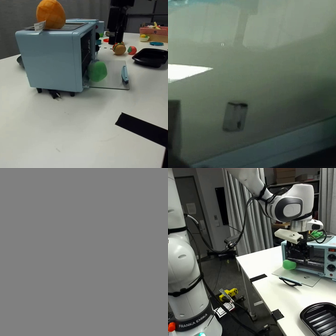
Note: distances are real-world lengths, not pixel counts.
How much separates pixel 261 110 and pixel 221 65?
5.8cm

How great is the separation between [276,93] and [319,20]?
0.072 m

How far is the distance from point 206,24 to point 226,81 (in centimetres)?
5.3

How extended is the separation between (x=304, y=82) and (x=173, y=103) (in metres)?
0.199

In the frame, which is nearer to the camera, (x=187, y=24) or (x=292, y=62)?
(x=187, y=24)

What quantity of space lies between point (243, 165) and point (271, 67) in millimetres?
84

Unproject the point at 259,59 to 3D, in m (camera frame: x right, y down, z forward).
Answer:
(0.006, -0.020, 0.313)

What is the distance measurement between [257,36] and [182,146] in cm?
11.8

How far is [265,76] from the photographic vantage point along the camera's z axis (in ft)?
1.052

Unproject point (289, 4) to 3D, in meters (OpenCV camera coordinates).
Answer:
(0.029, -0.063, 0.299)

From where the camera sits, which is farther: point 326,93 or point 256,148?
point 326,93

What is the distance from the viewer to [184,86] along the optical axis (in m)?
0.305

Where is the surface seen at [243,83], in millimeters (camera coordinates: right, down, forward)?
(-8, -1, 318)

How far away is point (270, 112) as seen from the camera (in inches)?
13.29

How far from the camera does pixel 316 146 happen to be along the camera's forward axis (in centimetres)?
30.5

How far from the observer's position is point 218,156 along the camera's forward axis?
293mm

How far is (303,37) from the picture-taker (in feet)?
1.032

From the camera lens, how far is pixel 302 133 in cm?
30.0

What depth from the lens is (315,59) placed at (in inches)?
12.84

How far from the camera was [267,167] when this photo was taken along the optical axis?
0.992ft
